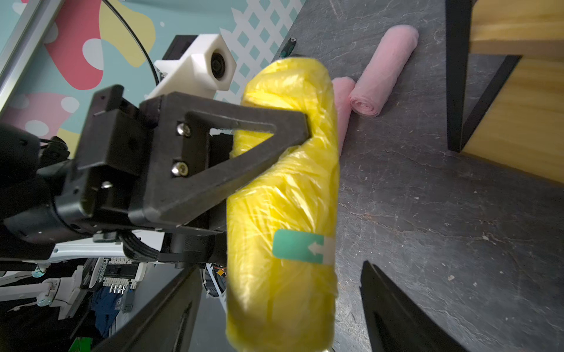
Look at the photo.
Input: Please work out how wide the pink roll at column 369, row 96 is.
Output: The pink roll at column 369, row 96: about 5.3cm.
